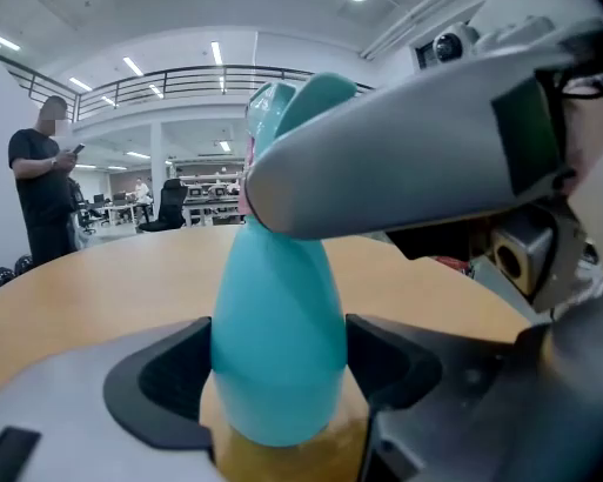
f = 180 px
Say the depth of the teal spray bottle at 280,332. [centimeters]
Roughly 6.5 centimeters.
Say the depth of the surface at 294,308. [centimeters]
Roughly 6.8 centimeters.
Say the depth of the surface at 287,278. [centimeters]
Roughly 7.0 centimeters.
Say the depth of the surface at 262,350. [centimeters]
Roughly 6.3 centimeters.
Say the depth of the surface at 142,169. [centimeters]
Roughly 376.3 centimeters.
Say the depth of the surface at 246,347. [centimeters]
Roughly 6.4 centimeters.
